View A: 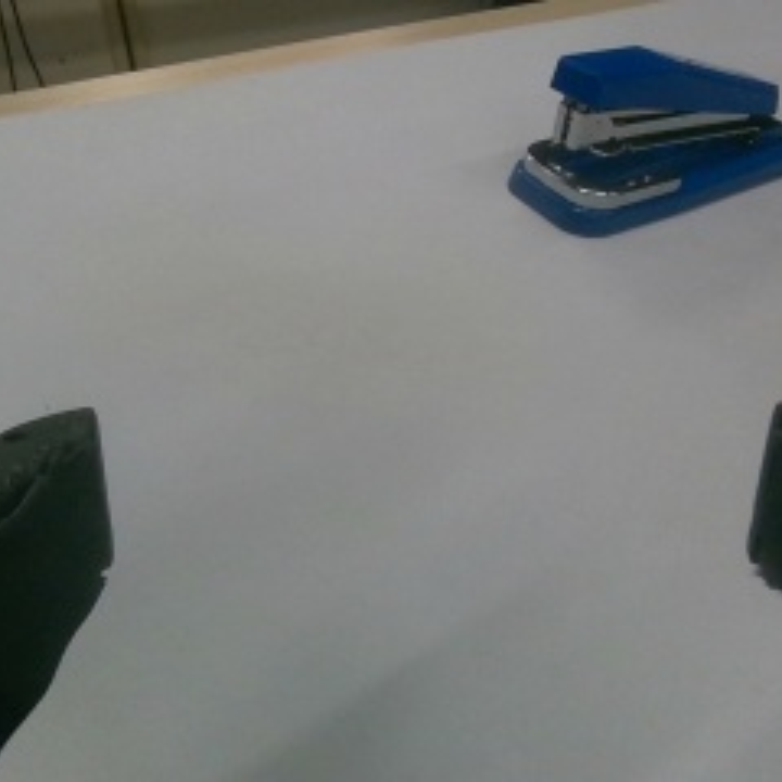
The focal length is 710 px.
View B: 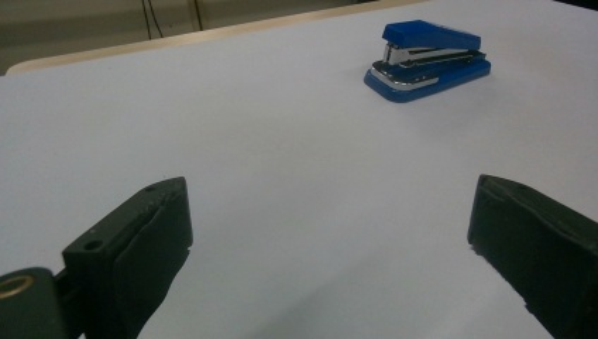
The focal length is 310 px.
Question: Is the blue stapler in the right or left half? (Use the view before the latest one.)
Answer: right

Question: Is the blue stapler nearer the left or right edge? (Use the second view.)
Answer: right

